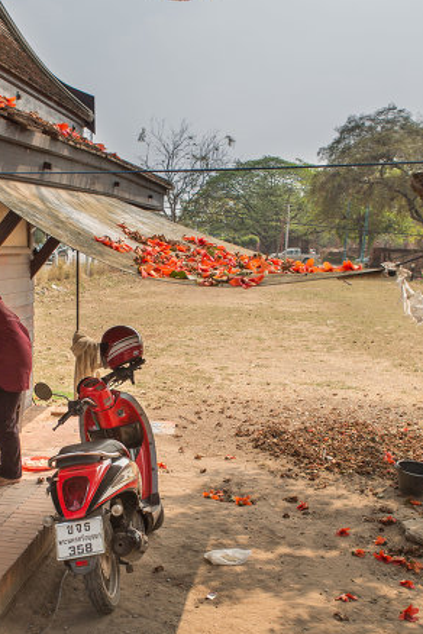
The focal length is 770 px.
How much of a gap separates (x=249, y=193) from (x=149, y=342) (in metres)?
53.8

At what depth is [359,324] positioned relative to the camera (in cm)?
2221

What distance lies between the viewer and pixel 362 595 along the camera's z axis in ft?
17.5

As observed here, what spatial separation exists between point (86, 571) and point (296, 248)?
69001 mm

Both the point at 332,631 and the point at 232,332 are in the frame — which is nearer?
the point at 332,631

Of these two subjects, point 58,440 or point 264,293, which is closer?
point 58,440

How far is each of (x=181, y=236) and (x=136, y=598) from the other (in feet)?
10.2

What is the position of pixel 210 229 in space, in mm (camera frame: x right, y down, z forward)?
(-128, -7037, 63978)

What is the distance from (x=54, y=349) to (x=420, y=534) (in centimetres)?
1129

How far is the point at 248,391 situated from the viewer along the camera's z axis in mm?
12986

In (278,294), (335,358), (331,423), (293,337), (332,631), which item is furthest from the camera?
(278,294)

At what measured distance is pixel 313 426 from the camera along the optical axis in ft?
34.3

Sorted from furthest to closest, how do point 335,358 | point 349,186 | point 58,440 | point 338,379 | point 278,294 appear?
point 349,186 > point 278,294 > point 335,358 > point 338,379 > point 58,440

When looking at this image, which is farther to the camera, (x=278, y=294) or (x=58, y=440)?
(x=278, y=294)

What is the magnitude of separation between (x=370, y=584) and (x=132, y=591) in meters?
1.74

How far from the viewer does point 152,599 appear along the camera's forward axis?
5.01 meters

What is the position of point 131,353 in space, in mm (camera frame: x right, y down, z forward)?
(-600, 276, 5722)

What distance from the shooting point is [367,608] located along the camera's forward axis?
16.8 ft

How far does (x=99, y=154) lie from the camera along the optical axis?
26.0ft

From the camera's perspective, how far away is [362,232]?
176 feet

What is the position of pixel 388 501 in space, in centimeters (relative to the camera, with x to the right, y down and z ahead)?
(170, 178, 743)

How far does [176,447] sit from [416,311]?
12.1 feet

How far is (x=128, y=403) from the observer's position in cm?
544
